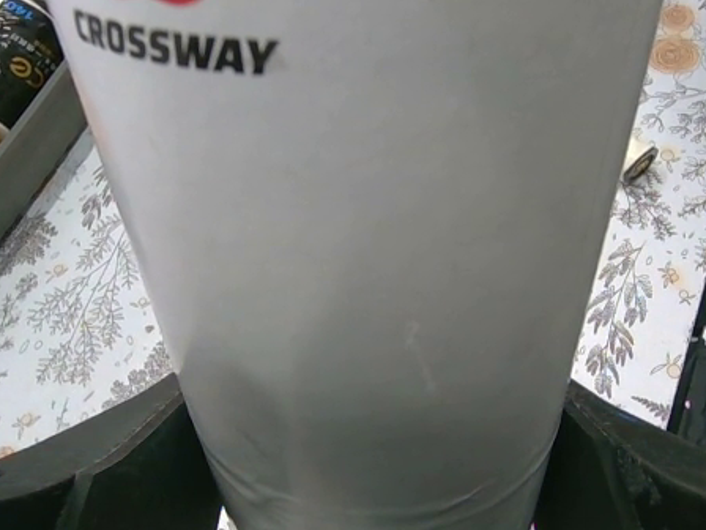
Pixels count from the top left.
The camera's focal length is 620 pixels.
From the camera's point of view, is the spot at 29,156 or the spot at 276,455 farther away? The spot at 29,156
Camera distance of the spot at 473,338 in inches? 2.8 in
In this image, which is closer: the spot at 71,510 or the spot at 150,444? The spot at 71,510
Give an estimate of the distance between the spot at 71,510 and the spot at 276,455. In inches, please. 1.0 in
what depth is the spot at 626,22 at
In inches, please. 2.3 in
